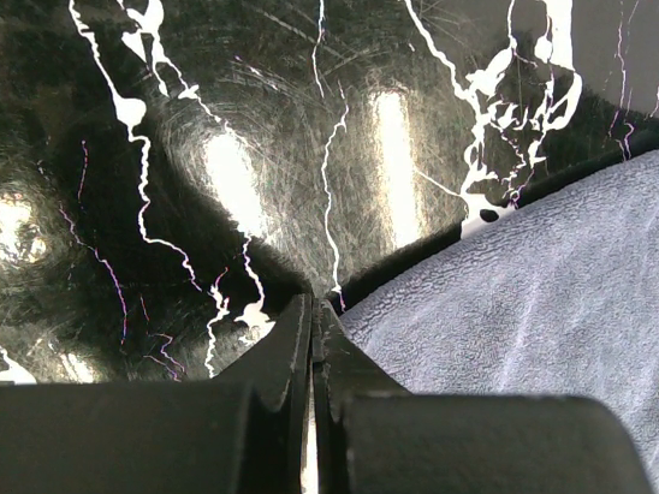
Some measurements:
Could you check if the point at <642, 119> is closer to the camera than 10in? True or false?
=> True
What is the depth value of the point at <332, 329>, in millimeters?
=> 110mm
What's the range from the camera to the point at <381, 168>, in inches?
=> 5.8in
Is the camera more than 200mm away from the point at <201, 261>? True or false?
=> False
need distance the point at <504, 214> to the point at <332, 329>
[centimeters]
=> 10.0cm
